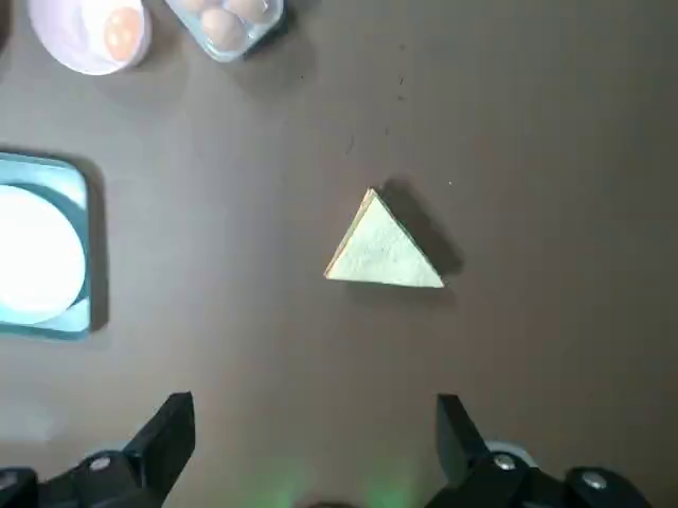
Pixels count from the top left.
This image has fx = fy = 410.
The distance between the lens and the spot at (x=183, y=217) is 53.7 centimetres.
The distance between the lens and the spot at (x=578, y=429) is 60.1 centimetres.
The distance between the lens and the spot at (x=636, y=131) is 49.3 centimetres.
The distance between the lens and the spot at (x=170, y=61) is 48.9 centimetres.
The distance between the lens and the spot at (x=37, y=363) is 59.9 centimetres.
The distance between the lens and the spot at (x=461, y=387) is 58.9 centimetres.
